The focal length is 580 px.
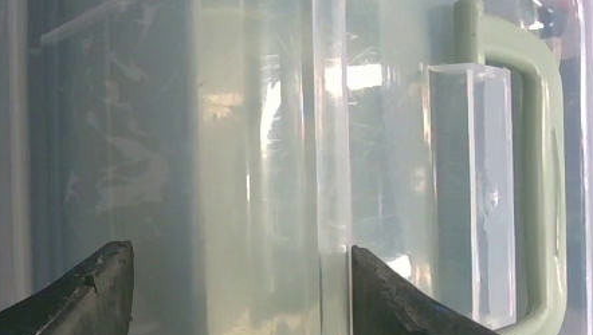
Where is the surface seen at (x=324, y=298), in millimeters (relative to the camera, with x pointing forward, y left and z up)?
(148, -7, -33)

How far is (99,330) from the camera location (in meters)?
0.109

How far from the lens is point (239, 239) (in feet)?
0.456

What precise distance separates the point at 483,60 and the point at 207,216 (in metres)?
0.104

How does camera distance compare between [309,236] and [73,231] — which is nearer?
[309,236]

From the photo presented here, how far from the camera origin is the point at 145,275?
0.145 meters

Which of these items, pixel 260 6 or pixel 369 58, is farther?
pixel 369 58

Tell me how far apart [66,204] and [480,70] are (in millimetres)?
134

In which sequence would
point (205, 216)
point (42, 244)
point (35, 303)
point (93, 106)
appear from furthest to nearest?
point (42, 244), point (93, 106), point (205, 216), point (35, 303)

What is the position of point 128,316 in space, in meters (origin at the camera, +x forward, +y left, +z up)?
(0.133, 0.040, -0.035)

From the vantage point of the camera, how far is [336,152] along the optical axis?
0.155 meters

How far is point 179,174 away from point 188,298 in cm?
3.0

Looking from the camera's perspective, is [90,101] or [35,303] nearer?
[35,303]

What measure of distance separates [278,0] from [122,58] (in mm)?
44

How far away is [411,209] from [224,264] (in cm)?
6.9

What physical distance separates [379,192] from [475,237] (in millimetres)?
37

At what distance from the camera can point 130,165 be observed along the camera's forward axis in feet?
0.493

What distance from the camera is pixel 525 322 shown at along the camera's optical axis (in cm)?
19.5

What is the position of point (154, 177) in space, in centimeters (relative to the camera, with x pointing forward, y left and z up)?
(14.5, 3.6, -0.3)

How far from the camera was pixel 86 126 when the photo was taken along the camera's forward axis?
0.165 metres

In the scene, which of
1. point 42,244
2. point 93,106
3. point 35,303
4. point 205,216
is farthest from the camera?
point 42,244

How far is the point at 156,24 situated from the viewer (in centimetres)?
14.4

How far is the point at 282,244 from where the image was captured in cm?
14.4
